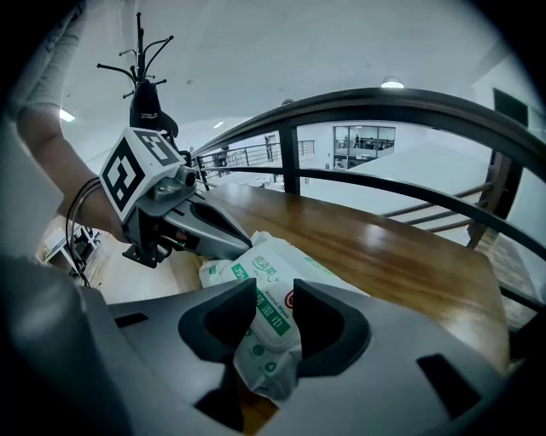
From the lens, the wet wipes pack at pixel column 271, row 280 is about 11.7 centimeters away.
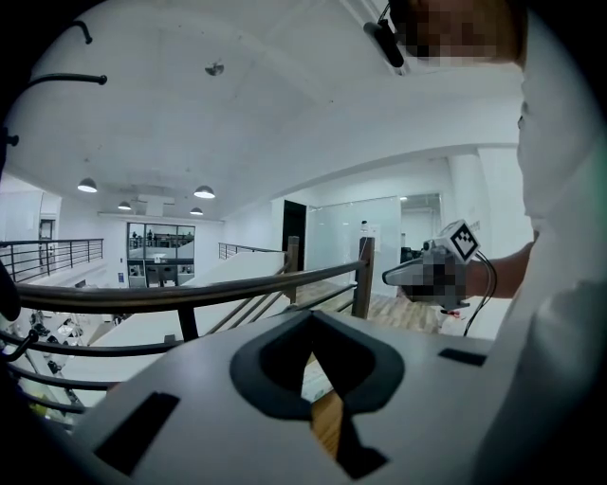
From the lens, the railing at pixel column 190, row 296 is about 40.1 centimeters away.
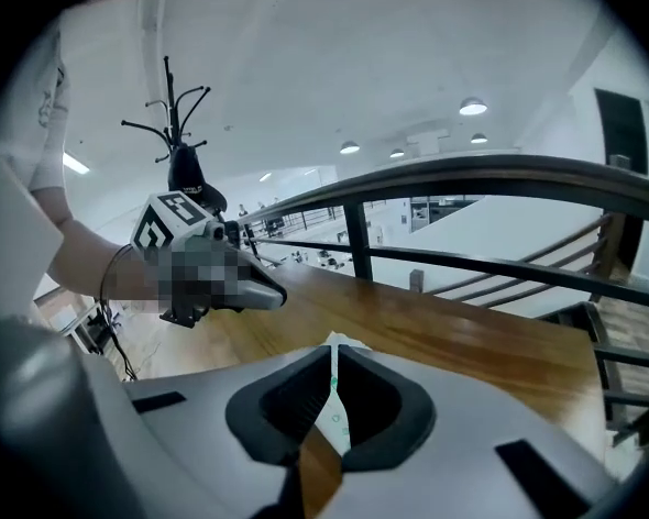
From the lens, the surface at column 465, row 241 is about 141.7 centimeters away.
